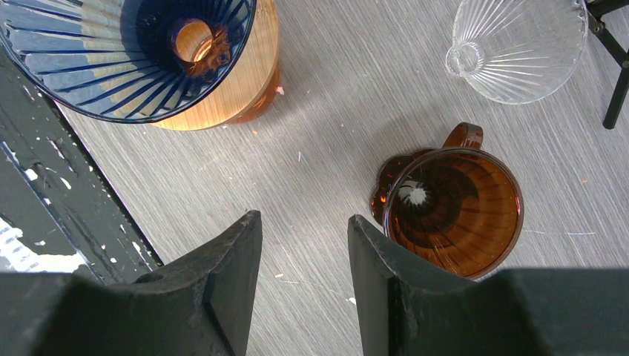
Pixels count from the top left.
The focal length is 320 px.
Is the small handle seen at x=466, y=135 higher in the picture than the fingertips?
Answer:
Yes.
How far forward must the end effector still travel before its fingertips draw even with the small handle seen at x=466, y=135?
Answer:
Close to 10.0 cm.
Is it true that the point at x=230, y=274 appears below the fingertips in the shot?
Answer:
Yes.
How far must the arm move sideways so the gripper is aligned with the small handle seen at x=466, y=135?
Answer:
Something like 12.1 cm right.
